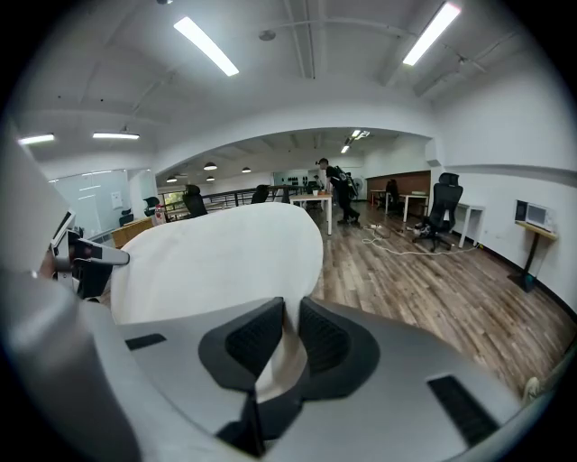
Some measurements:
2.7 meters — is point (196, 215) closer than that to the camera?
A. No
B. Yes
B.
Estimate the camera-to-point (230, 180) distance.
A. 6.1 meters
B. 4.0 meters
A.
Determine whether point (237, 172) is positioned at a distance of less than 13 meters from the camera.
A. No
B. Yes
B.
